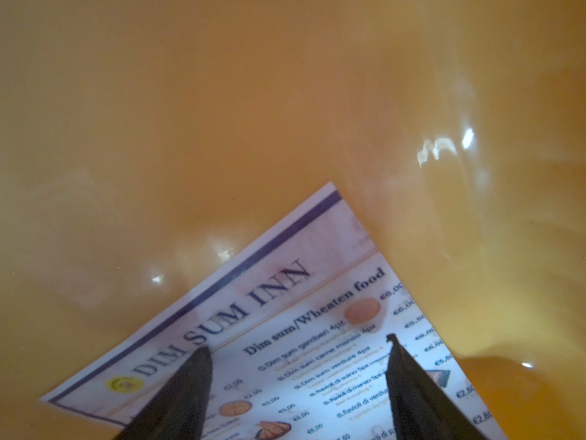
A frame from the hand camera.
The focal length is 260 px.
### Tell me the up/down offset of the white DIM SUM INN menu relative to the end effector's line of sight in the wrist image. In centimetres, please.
1.8 up

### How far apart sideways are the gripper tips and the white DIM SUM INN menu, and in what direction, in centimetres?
0.2 to the left

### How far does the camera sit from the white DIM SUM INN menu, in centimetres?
9.1

